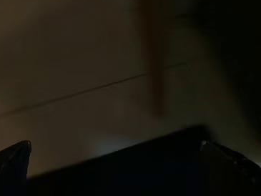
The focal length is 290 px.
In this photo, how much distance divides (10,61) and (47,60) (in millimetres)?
105

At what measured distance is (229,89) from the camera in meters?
0.869

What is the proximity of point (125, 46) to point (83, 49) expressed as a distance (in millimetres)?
121

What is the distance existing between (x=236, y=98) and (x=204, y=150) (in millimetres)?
804

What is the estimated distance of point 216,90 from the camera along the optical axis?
86.4cm

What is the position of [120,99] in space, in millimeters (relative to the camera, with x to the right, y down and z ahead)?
(-30, 6, 807)

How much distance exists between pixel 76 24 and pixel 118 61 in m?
0.167

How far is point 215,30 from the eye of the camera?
84.8 cm

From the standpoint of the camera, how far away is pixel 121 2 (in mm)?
881

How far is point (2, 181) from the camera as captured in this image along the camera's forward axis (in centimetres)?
7.6

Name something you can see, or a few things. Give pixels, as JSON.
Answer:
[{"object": "table leg", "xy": [151, 37]}]

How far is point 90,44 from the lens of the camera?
2.733 feet

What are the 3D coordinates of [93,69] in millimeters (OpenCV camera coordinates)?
(-107, -80, 818)

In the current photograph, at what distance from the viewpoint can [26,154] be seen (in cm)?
10.1

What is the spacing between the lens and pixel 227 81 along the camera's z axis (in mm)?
871
